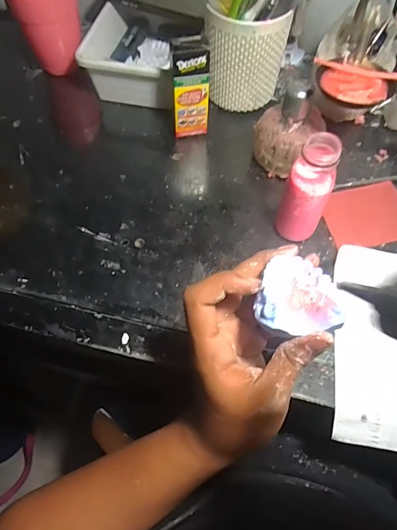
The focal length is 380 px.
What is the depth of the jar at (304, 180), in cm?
35.4
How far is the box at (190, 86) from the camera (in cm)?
42.9
